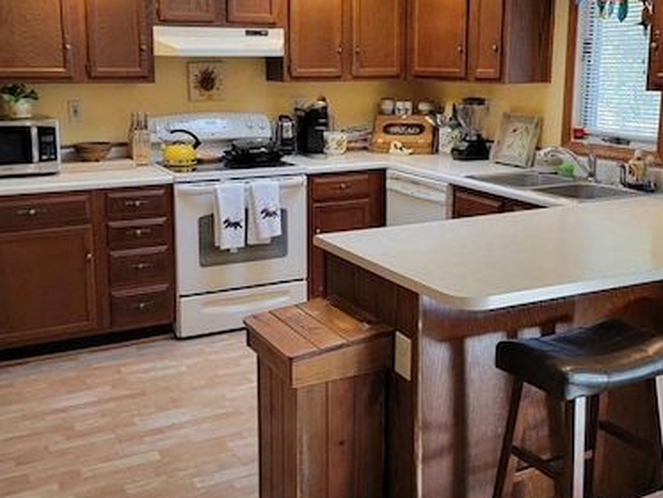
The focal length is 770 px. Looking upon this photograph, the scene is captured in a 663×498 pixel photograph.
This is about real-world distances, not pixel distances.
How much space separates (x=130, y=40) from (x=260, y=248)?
1.32 meters

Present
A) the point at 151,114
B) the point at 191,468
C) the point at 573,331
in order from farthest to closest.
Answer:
the point at 151,114
the point at 191,468
the point at 573,331

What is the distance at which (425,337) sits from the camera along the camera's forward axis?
2161 millimetres

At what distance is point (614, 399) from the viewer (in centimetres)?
251

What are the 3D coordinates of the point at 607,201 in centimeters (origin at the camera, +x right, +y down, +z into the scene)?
(116, -20, 322)

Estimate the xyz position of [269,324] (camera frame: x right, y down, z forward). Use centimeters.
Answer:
(-19, 23, 239)

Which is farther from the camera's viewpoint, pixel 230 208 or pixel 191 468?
pixel 230 208

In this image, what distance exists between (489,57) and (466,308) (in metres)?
2.54

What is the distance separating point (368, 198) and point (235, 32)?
1220mm

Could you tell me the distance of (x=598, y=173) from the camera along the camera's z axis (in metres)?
3.83

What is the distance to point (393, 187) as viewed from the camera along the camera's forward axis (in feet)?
14.6

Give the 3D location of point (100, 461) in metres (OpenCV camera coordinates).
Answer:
(-0.87, 0.79, 2.96)

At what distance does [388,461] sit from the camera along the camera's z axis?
2383 mm

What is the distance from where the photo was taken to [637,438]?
7.44 feet

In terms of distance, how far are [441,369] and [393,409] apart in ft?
0.74

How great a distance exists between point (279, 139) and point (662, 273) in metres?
2.99

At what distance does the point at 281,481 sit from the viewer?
7.81 feet

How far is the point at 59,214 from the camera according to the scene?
3.79 meters

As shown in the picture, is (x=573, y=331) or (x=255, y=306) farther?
(x=255, y=306)

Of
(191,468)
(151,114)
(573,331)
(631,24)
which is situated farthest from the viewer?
(151,114)

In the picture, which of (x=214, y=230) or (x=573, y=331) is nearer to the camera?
(x=573, y=331)

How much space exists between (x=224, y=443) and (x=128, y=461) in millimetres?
366

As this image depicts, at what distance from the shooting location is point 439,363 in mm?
2199
